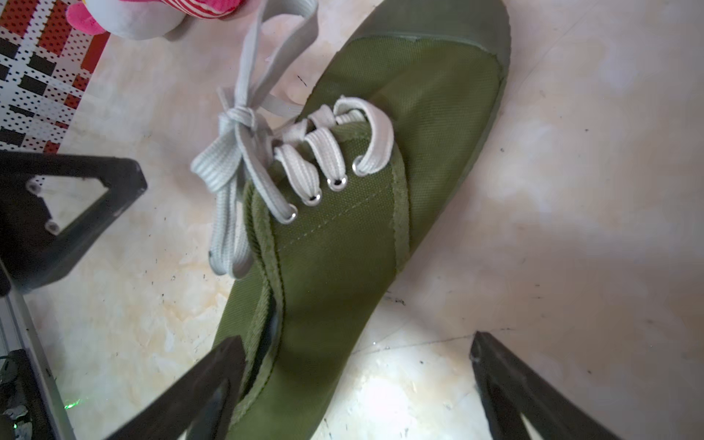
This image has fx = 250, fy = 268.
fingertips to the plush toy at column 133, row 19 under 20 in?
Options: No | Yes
Yes
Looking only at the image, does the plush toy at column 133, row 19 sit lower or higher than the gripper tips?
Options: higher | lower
higher
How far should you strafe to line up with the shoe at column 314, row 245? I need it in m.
left 0.018 m
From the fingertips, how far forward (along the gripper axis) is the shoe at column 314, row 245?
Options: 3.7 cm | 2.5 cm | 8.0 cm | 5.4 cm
2.5 cm
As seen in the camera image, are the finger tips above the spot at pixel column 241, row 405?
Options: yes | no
yes
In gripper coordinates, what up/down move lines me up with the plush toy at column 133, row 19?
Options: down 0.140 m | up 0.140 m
up 0.140 m
